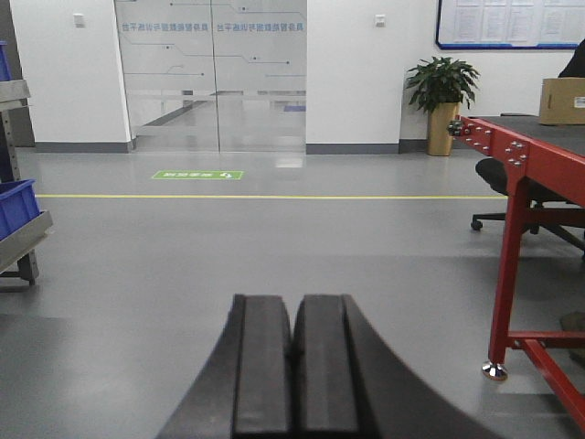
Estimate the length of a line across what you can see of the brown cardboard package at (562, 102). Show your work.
True span ~ 15.7 cm
Edges: (562, 78), (562, 123)
Span in pixels = 123 - 78 = 45 px
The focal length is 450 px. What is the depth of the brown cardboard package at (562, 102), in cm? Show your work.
Depth = focal length * true span / span in pixels = 450 * 15.7 / 45 = 157.0 cm
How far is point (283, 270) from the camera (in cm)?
220.1
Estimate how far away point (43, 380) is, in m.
1.47
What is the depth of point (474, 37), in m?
4.54
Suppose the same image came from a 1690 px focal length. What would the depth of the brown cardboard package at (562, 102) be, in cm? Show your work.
Depth = focal length * true span / span in pixels = 1690 * 15.7 / 45 = 589.6 cm
